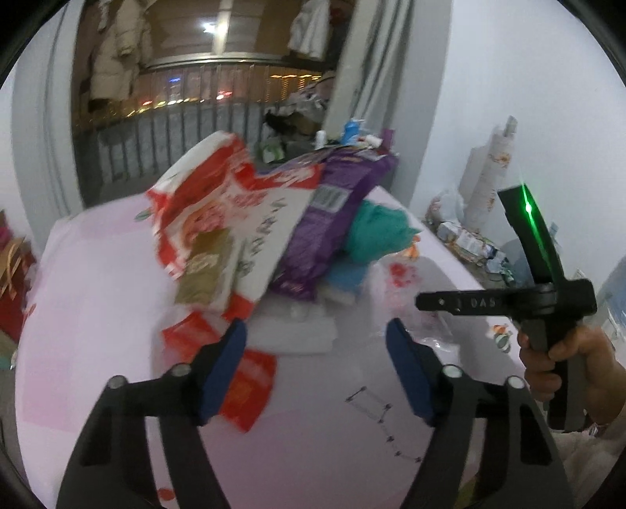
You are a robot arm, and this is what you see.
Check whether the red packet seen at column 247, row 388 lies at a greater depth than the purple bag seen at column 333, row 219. no
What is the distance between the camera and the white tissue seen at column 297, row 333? 19.8 centimetres
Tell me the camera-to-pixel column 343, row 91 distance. 111.9 centimetres
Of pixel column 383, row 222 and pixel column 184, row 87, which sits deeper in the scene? pixel column 184, row 87
